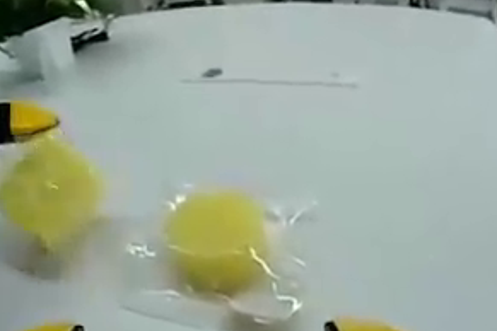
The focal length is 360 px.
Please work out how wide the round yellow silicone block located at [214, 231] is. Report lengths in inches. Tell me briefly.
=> Best guess: 2.8 inches.
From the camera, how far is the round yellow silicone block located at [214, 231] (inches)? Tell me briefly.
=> Its depth is about 10.6 inches.
